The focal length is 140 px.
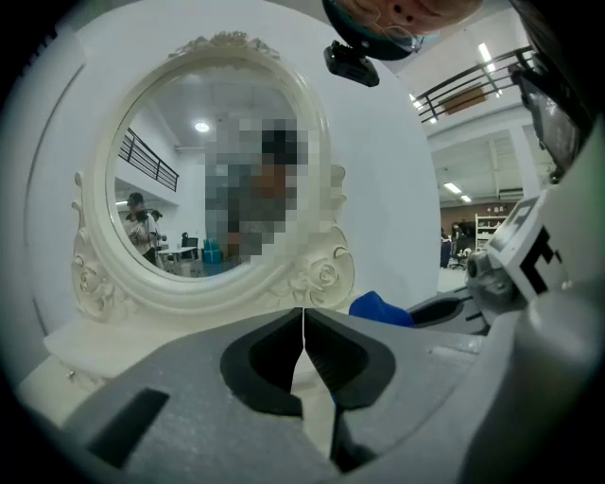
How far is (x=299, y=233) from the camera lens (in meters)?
0.258

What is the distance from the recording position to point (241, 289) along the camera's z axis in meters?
0.224

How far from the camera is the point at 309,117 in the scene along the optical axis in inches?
10.71

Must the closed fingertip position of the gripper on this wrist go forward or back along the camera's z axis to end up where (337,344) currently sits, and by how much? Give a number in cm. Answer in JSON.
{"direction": "back", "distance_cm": 4.2}

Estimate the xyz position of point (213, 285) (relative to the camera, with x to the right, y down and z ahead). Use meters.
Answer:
(-0.148, 0.075, 0.211)

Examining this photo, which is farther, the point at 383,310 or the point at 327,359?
the point at 383,310

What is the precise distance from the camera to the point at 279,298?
0.261 metres

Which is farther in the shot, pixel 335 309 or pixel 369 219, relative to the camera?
pixel 369 219

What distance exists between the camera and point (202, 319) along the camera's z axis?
208 mm

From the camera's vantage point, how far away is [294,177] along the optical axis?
286mm

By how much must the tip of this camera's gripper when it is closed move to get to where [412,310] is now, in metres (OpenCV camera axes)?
(0.119, 0.028, 0.022)

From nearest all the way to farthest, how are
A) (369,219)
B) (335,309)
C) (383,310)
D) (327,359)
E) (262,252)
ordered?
1. (327,359)
2. (383,310)
3. (262,252)
4. (335,309)
5. (369,219)

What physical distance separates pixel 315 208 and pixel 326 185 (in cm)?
5.5

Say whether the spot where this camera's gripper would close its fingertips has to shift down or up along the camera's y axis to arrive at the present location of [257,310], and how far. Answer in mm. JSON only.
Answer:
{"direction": "down", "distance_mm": 80}

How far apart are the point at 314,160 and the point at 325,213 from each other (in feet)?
0.374

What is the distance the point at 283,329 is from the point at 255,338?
20 mm

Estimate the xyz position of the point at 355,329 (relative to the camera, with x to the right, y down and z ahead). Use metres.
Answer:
(0.030, 0.050, 0.070)

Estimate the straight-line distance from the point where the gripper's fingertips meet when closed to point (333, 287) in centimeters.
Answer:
20.1

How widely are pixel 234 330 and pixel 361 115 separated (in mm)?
575

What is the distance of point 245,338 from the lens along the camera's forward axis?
2.43 inches

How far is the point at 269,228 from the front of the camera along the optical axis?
10.49 inches

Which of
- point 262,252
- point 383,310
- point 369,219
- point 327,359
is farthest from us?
point 369,219

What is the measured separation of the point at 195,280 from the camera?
21.6 cm

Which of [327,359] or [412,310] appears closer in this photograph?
[327,359]

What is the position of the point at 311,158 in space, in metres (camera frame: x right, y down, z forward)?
(0.019, -0.170, 0.275)

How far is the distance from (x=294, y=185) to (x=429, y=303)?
0.957ft
